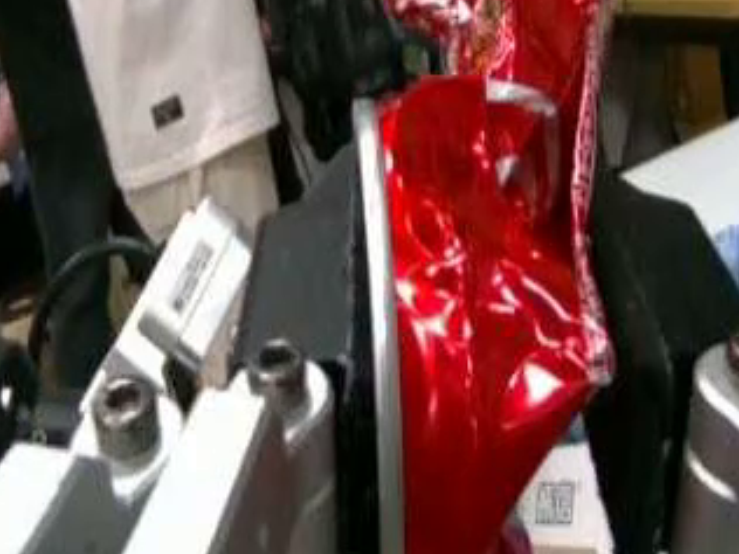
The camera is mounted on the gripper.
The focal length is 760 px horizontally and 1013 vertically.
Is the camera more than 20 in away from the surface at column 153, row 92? yes
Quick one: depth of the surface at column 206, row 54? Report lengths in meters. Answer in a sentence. The z-distance from the camera to the surface at column 206, row 54 is 1.234 m.
